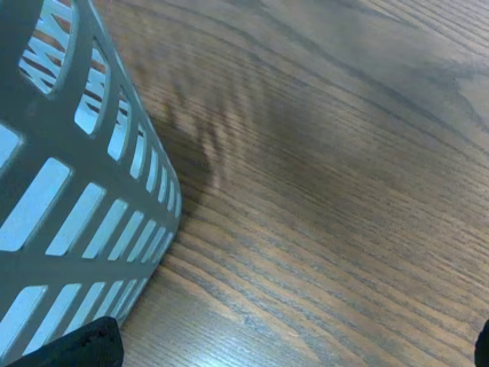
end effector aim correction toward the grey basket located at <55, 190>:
6.4 cm left, then 3.3 cm up
